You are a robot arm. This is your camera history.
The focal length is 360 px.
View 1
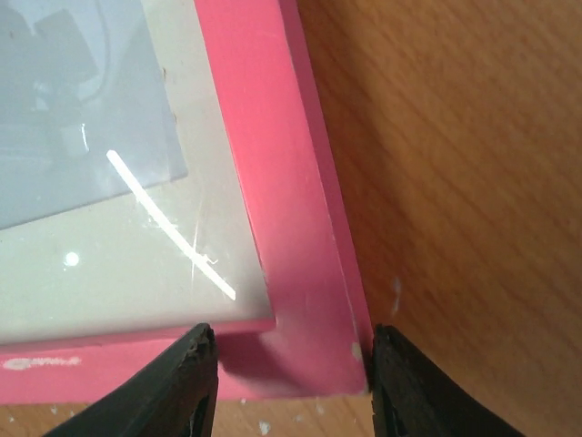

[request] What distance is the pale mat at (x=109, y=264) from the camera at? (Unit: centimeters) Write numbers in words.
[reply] thirteen centimetres
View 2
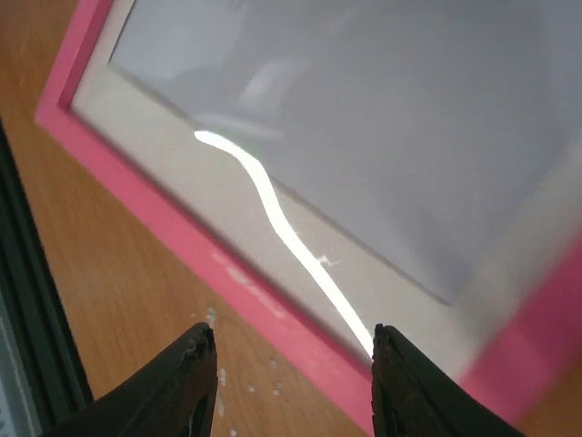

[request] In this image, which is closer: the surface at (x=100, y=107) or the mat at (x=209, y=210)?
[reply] the mat at (x=209, y=210)
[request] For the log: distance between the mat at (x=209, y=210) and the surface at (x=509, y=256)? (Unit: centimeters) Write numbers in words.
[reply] fifteen centimetres
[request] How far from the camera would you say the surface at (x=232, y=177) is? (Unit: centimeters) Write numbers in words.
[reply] twenty centimetres
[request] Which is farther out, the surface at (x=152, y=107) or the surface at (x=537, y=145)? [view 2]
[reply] the surface at (x=152, y=107)
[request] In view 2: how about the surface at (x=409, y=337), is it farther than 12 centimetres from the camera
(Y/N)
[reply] Y
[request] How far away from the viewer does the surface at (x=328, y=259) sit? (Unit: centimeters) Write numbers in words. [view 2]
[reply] eighteen centimetres
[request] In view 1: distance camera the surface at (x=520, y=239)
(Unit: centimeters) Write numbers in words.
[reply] nine centimetres
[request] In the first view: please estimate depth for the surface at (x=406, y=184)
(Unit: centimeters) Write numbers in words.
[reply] nine centimetres
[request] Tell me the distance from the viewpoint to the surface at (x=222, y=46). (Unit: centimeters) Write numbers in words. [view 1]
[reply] nine centimetres
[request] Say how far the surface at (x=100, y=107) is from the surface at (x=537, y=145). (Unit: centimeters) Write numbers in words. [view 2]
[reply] twenty-six centimetres
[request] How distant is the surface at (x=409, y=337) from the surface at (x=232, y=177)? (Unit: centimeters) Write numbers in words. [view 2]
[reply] twelve centimetres
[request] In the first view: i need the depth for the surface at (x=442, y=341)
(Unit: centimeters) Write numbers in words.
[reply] ten centimetres
